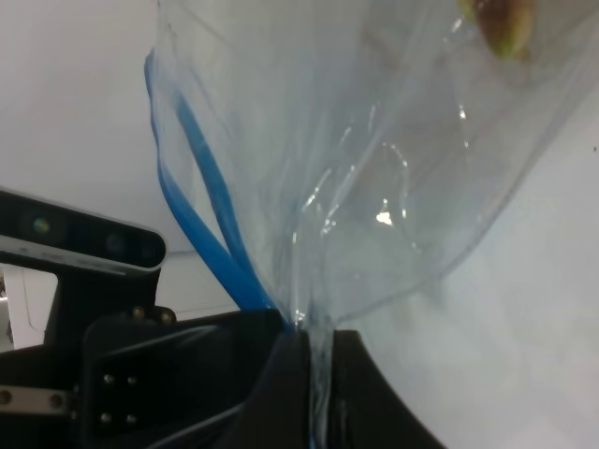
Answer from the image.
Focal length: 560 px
The camera's distance to point (130, 44) comes out to 74 cm.
The camera is separated from point (494, 353) by 24 cm.
Point (512, 212) lies at roughly 22 cm from the camera.
Checking point (285, 344) against point (56, 20), the one with less depth is point (285, 344).
The distance from the camera to point (56, 145) is 81 cm.
The range from the camera to point (529, 255) is 21 cm.
